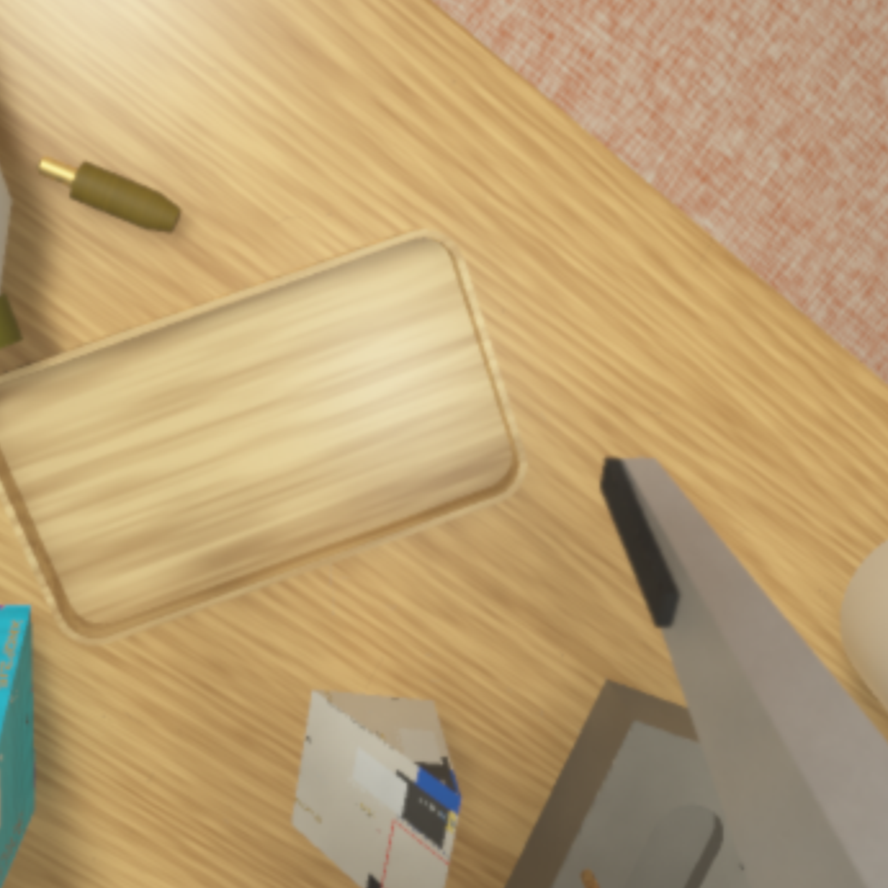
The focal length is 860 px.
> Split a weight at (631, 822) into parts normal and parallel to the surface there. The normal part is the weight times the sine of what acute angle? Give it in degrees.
90 deg
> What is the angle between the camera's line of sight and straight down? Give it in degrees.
18 deg
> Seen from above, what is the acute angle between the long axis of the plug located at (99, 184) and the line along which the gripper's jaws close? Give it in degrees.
24 deg
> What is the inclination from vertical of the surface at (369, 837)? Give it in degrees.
40 deg
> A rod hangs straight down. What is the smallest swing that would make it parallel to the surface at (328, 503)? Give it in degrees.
90 deg
